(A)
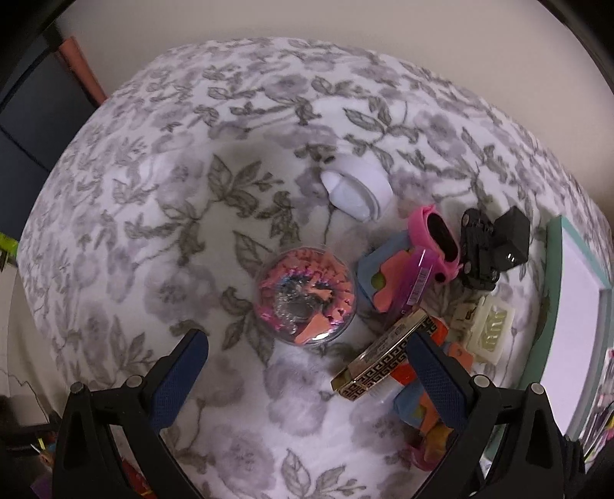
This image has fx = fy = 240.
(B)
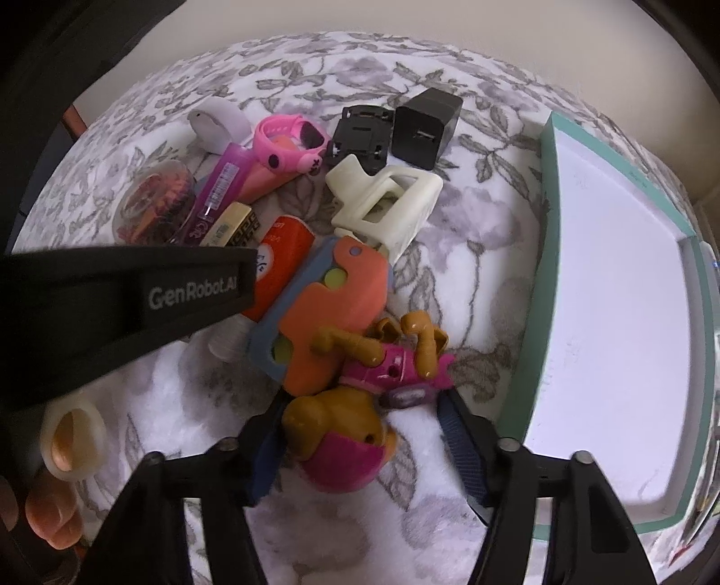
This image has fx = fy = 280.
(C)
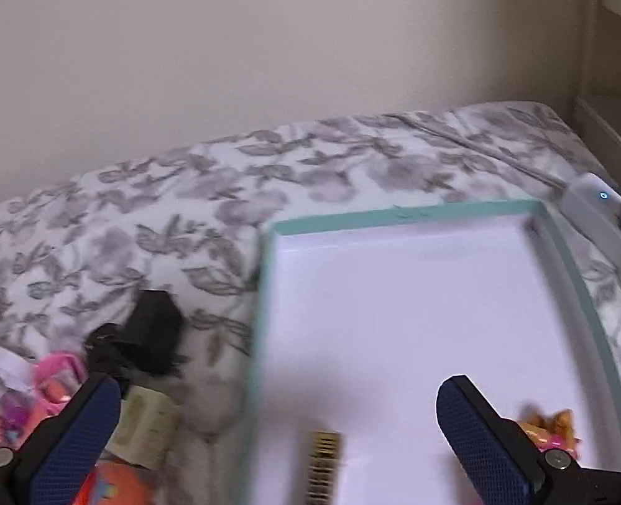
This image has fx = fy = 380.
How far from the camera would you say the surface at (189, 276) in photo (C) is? About 31.9 cm.
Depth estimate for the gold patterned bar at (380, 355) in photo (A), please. About 13.5 cm.
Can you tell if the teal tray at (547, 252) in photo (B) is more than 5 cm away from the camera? Yep.
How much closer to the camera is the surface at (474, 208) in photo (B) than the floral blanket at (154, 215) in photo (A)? 5.3 cm.
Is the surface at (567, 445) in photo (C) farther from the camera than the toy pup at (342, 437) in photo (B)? Yep.
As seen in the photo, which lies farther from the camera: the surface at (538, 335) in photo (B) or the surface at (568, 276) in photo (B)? The surface at (568, 276) in photo (B).
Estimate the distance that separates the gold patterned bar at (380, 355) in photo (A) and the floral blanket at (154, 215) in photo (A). About 23.7 cm.
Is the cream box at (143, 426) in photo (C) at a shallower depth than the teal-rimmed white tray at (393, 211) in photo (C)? Yep.
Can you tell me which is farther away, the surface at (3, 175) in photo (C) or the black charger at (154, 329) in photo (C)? The surface at (3, 175) in photo (C).
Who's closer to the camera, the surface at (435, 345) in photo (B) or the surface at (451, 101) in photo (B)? The surface at (435, 345) in photo (B).
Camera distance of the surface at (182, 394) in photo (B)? About 12.0 cm.
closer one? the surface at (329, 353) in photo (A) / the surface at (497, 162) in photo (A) The surface at (329, 353) in photo (A).
